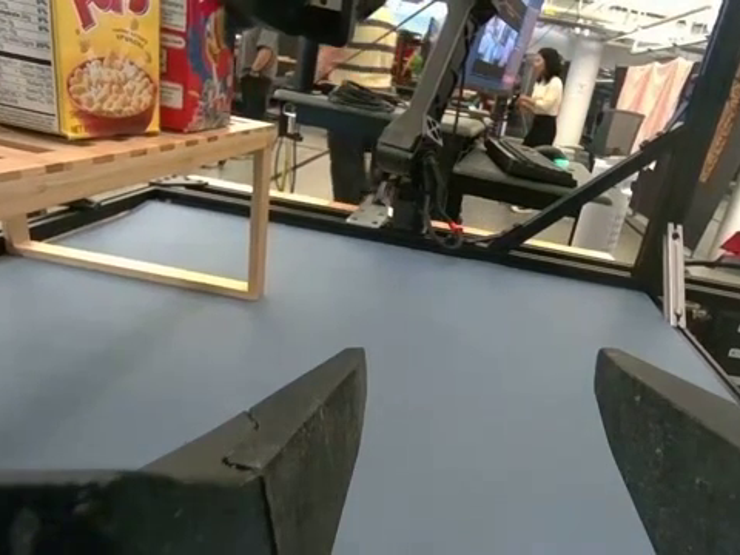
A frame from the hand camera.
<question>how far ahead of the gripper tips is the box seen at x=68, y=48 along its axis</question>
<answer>15 centimeters</answer>
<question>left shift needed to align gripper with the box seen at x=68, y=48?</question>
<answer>yes</answer>
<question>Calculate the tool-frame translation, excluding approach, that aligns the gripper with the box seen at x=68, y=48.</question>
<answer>left by 18 centimeters, then up by 8 centimeters</answer>
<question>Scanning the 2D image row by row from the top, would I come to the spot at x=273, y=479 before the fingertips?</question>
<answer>no</answer>
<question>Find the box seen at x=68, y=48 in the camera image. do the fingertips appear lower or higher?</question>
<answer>lower</answer>
